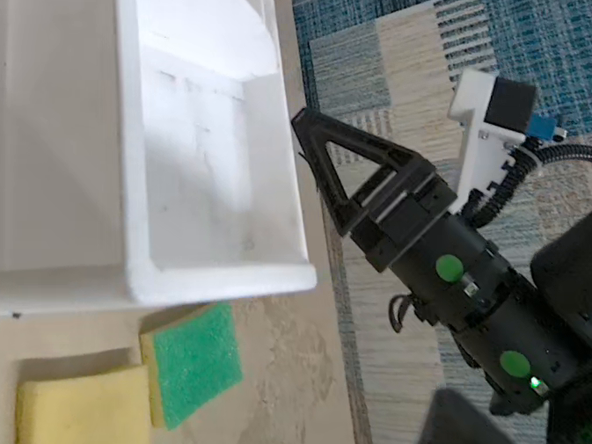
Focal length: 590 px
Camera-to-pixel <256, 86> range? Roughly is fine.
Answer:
29 centimetres.
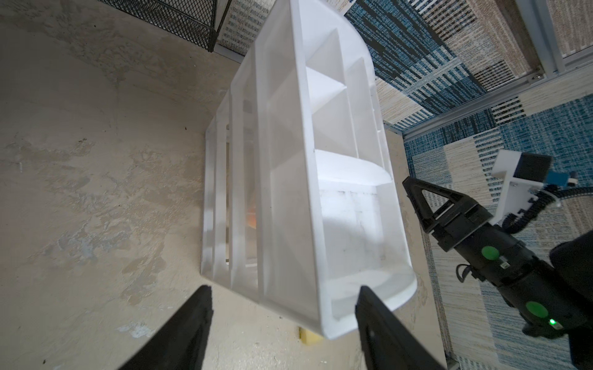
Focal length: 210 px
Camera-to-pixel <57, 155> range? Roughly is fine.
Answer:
26 centimetres.
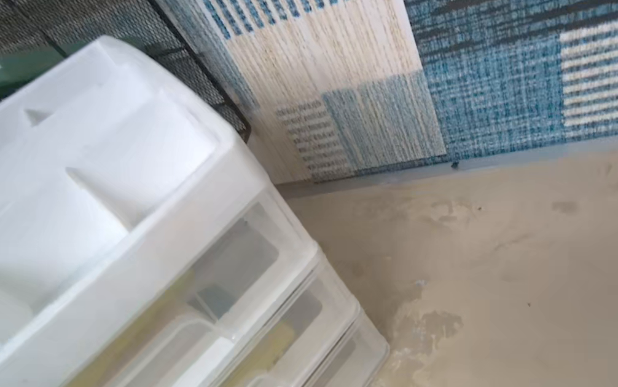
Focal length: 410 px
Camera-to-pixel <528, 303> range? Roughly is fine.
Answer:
32 centimetres.
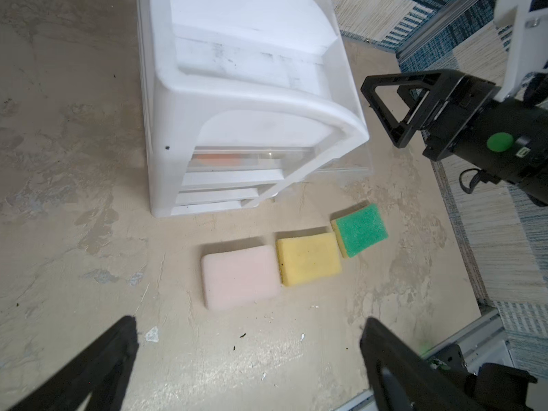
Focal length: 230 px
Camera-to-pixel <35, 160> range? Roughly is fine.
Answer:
26 centimetres.
